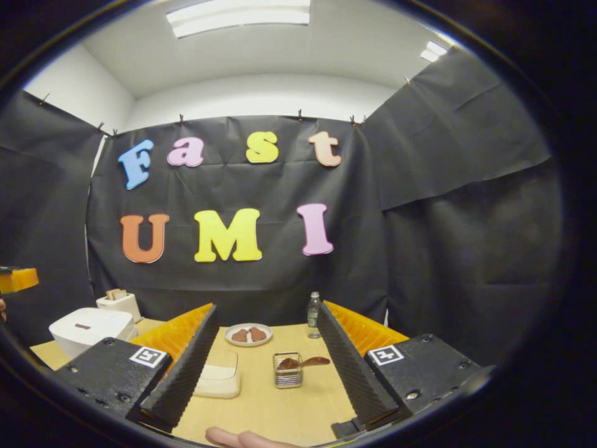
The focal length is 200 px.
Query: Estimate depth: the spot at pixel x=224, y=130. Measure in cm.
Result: Around 103.7 centimetres.
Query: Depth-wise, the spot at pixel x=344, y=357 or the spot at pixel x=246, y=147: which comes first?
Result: The spot at pixel x=344, y=357.
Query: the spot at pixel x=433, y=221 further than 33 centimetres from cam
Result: Yes.
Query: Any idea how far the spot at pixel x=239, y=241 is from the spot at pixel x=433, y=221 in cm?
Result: Around 97.2 centimetres.
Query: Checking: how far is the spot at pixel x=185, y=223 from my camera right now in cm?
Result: Around 92.2 centimetres.
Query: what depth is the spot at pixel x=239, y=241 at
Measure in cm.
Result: Around 97.6 centimetres.
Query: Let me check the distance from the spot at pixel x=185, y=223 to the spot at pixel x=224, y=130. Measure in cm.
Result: Around 68.1 centimetres.
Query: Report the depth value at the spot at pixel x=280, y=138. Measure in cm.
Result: Around 112.0 centimetres.
